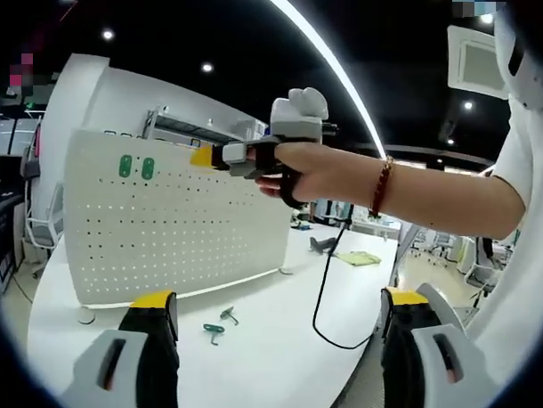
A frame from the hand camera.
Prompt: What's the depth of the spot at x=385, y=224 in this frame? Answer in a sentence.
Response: The spot at x=385, y=224 is at a depth of 327.5 centimeters.

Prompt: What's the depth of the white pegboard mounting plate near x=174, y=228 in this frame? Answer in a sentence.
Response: The white pegboard mounting plate near x=174, y=228 is at a depth of 38.7 centimeters.

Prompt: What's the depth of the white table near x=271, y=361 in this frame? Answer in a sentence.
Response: The white table near x=271, y=361 is at a depth of 25.5 centimeters.

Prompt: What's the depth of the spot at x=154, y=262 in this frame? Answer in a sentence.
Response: The spot at x=154, y=262 is at a depth of 35.3 centimeters.

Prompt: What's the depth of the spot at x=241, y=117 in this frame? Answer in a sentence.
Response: The spot at x=241, y=117 is at a depth of 344.8 centimeters.

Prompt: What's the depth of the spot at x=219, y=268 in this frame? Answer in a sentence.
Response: The spot at x=219, y=268 is at a depth of 50.1 centimeters.

